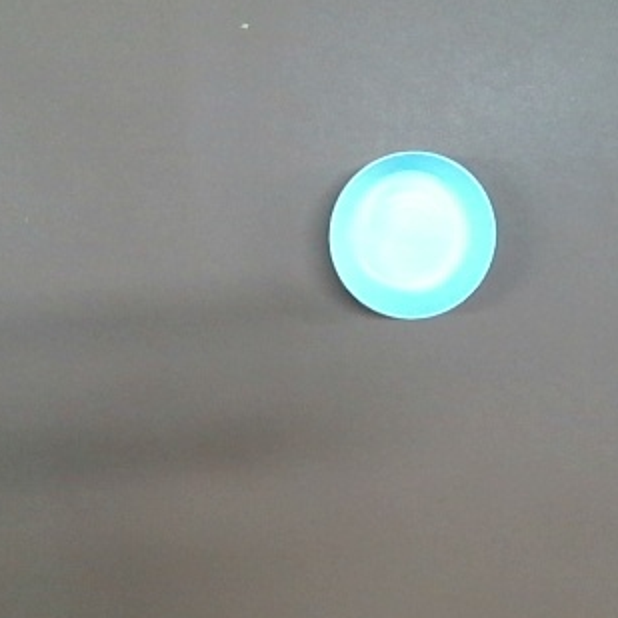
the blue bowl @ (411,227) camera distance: 59.2 cm.
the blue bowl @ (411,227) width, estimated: 12.2 cm.
